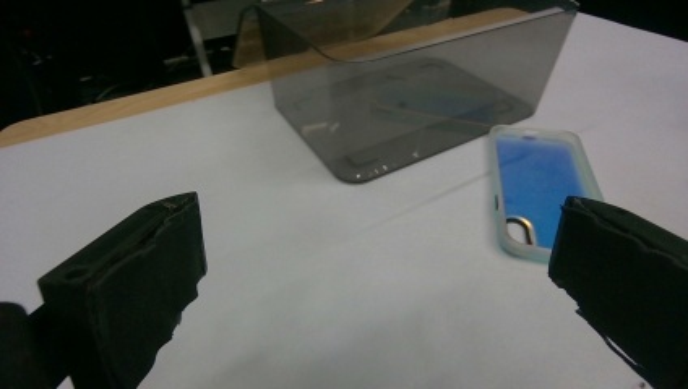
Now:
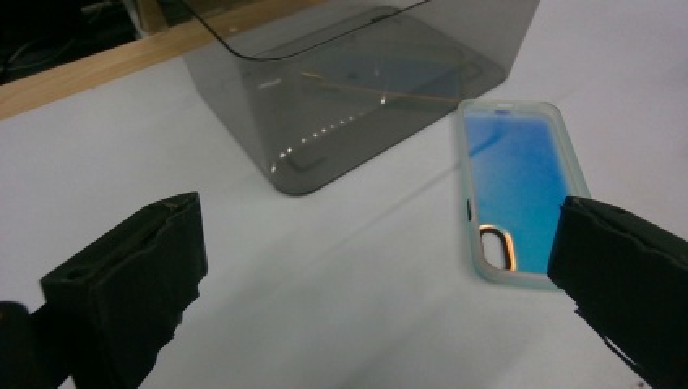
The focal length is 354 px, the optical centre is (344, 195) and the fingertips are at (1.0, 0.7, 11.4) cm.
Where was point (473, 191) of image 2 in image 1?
[501, 192]
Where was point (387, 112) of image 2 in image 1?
[430, 131]
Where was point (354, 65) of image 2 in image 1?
[404, 97]
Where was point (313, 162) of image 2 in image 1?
[368, 161]
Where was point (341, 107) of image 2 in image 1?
[393, 124]
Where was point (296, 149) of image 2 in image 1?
[354, 150]
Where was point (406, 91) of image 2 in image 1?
[448, 116]
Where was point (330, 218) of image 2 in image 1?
[378, 202]
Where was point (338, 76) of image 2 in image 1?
[391, 103]
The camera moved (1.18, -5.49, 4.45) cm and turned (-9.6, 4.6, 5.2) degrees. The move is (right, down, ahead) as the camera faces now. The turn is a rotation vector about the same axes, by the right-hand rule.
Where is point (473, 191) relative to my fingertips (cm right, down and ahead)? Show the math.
Same point in image 1: (501, 192)
Lens distortion: small
Corrected for the turn = (501, 192) rotated by (9.6, -4.6, -5.2) degrees = (467, 120)
Disparity in y = 120 − 191 = -71 px
Pixels from centre = 120 − 195 = -75 px
Depth = (focal length × move down − pixels from centre × move ahead) ÷ disparity = (354 × (-5.49) − (-75) × 4.45) ÷ (-71) = (-1943.46 − (-333.75)) ÷ (-71) = -1609.71 ÷ (-71) = 22.7 cm
Right of the camera = (x − centre x) × depth ÷ focal length = (473 − 344) × 22.7 ÷ 354 = 8.3 cm
Down from the camera = (y − centre y) × depth ÷ focal length = (191 − 195) × 22.7 ÷ 354 = -0.3 cm
Offset = (right, down, depth) − fingertips = (8.3, -0.3, 22.7) − (1.0, 0.7, 11.4) = (7.3, -1.0, 11.3) cm
Between the fingers? no
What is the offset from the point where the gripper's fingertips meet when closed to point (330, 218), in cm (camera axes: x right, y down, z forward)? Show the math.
Same point in image 1: (378, 202)
Lens distortion: small
Corrected for the turn = (378, 202) rotated by (9.6, -4.6, -5.2) degrees = (347, 141)
Disparity in y = 141 − 218 = -77 px
Pixels from centre = 141 − 195 = -54 px
Depth = (focal length × move down − pixels from centre × move ahead) ÷ disparity = (354 × (-5.49) − (-54) × 4.45) ÷ (-77) = (-1943.46 − (-240.3)) ÷ (-77) = -1703.16 ÷ (-77) = 22.1 cm
Right of the camera = (x − centre x) × depth ÷ focal length = (330 − 344) × 22.1 ÷ 354 = -0.9 cm
Down from the camera = (y − centre y) × depth ÷ focal length = (218 − 195) × 22.1 ÷ 354 = 1.4 cm
Offset = (right, down, depth) − fingertips = (-0.9, 1.4, 22.1) − (1.0, 0.7, 11.4) = (-1.9, 0.7, 10.7) cm
Between the fingers? no
